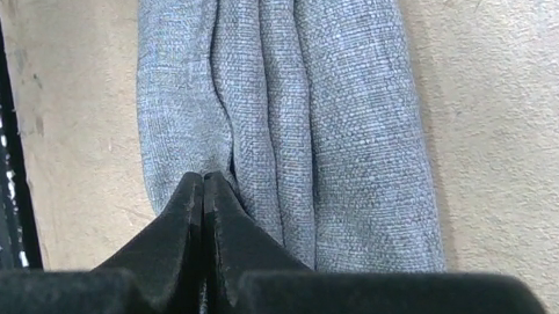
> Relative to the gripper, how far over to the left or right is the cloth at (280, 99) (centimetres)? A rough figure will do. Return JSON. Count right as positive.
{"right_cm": 2}
